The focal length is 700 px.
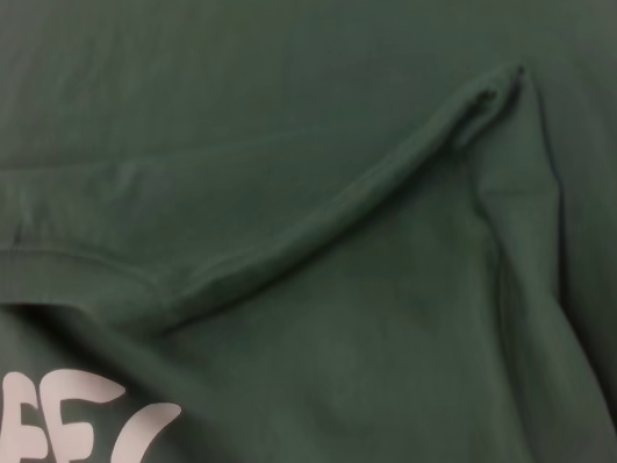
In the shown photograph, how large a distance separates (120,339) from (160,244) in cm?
4.2

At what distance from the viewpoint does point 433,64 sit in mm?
276

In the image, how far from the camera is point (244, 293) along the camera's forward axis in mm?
273

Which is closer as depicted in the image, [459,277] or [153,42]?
[459,277]

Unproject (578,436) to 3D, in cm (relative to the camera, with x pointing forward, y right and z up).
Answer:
(20.3, 7.8, -6.0)

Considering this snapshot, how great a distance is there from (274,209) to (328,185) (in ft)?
0.08

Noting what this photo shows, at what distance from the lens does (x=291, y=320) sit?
0.26 meters

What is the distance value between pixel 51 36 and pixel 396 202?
240 millimetres

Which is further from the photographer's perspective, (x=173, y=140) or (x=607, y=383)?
(x=173, y=140)

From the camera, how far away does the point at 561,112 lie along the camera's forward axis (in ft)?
0.81

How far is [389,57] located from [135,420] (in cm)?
17.2

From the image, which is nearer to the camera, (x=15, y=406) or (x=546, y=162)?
(x=546, y=162)

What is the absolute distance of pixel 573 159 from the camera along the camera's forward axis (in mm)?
238

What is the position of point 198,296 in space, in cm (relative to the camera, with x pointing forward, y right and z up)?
(28.1, -4.4, -2.6)

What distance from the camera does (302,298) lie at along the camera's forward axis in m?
0.26

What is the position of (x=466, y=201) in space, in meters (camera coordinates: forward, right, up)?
(0.248, 0.056, 0.011)

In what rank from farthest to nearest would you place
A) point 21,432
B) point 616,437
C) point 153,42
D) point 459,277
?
1. point 153,42
2. point 21,432
3. point 459,277
4. point 616,437

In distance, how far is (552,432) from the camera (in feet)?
0.68

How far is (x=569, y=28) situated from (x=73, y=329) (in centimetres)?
23.0

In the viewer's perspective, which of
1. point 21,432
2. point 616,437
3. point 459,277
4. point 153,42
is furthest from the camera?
point 153,42

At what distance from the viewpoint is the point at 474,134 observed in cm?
25.7

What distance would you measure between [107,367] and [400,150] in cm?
14.5

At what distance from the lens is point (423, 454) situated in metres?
0.22
